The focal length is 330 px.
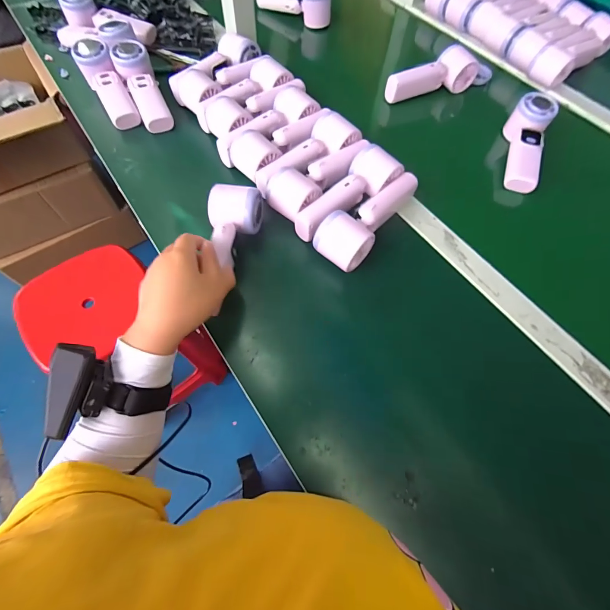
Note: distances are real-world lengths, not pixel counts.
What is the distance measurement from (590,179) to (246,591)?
76.5 cm

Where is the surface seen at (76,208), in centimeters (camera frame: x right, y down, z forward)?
(-74.6, -31.6, 106.7)

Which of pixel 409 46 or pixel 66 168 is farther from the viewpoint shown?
pixel 66 168

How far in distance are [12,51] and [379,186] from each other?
1.172m

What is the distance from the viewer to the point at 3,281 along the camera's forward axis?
4.166ft

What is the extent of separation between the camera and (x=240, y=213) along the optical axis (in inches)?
15.34

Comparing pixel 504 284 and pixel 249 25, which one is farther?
pixel 249 25

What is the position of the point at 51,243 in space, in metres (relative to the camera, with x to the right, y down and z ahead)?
(-0.838, -0.205, 1.082)

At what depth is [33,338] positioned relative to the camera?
65.0 cm

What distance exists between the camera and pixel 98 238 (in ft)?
3.886

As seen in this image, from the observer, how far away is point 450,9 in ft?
2.232

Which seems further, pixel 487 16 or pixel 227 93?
pixel 487 16

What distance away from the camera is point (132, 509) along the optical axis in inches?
8.72

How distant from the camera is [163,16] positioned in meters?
0.643

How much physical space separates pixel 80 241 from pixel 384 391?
113.5 cm

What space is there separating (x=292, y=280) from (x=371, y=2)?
36.46 inches

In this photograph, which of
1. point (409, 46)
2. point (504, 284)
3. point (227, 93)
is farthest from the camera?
point (409, 46)

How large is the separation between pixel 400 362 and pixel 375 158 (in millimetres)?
542

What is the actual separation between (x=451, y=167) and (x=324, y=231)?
1.831 ft

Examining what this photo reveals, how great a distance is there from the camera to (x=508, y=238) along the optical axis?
70.3 cm

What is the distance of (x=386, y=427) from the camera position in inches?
32.74

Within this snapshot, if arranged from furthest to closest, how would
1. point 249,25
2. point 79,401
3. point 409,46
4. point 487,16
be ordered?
1. point 409,46
2. point 487,16
3. point 249,25
4. point 79,401

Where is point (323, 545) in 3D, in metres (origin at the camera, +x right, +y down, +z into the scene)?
(0.011, 0.148, 0.202)
